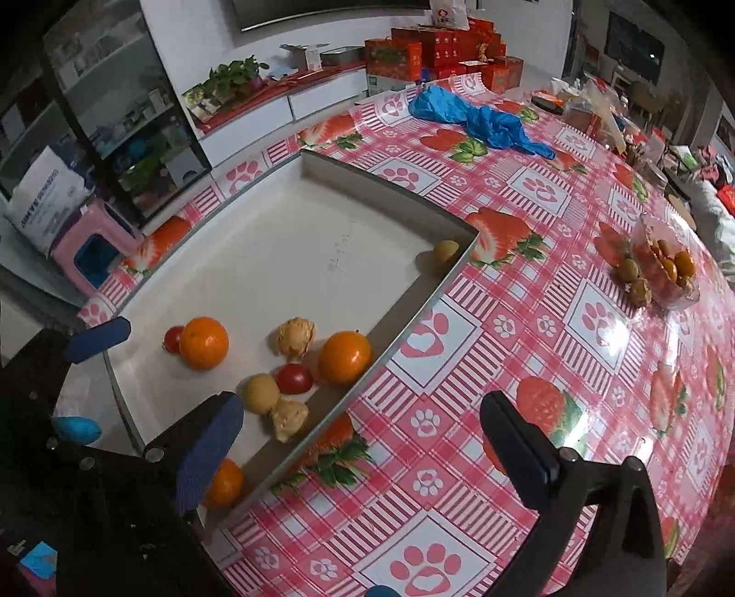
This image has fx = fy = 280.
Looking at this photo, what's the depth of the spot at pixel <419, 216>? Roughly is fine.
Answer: 23 centimetres.
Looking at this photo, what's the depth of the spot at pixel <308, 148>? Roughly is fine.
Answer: 30 centimetres.
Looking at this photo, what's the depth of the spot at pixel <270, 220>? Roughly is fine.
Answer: 26 centimetres.
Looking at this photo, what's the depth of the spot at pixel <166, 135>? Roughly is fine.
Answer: 93 centimetres.
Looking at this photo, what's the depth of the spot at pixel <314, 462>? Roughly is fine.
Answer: 17 centimetres.
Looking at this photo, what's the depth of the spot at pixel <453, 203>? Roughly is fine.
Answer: 26 centimetres.
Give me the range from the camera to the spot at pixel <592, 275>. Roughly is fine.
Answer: 21 centimetres.
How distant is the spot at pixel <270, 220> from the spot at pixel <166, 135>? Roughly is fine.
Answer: 133 centimetres.
